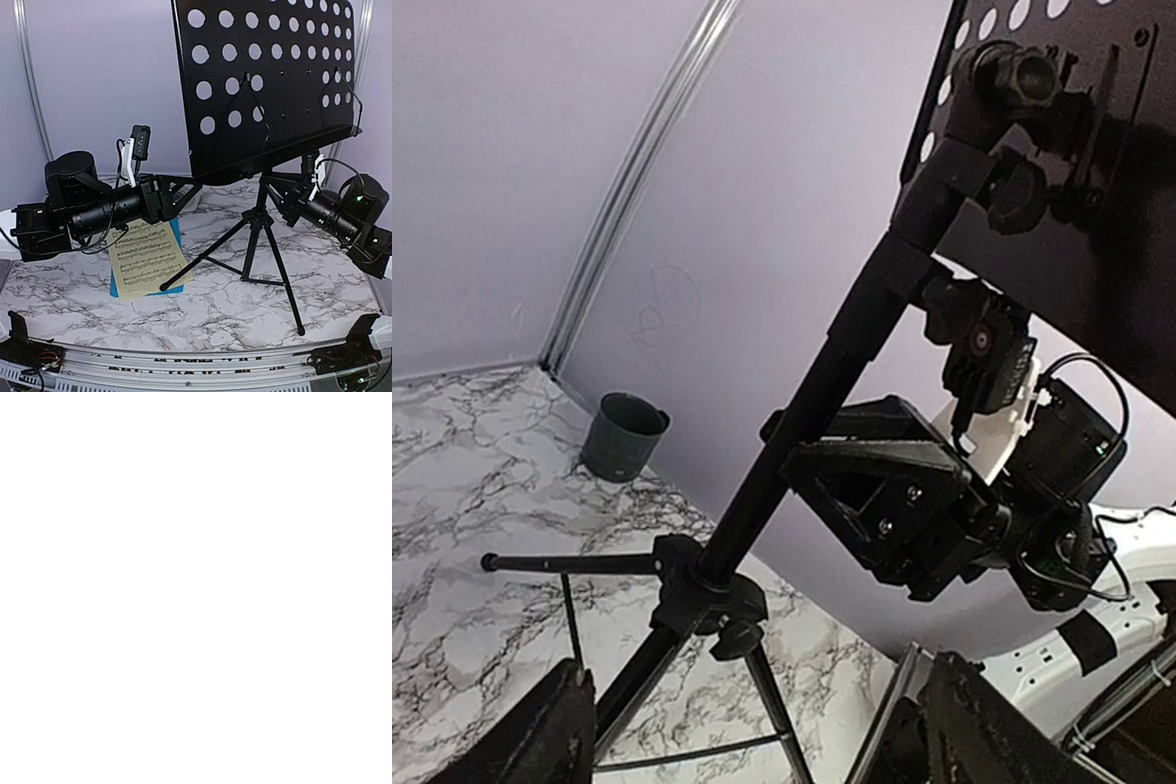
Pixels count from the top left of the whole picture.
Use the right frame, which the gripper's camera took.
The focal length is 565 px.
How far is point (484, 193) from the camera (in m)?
0.615
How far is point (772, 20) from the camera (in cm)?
68.6
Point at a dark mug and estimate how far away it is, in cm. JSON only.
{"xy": [622, 439], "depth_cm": 67.7}
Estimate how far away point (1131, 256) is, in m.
0.140
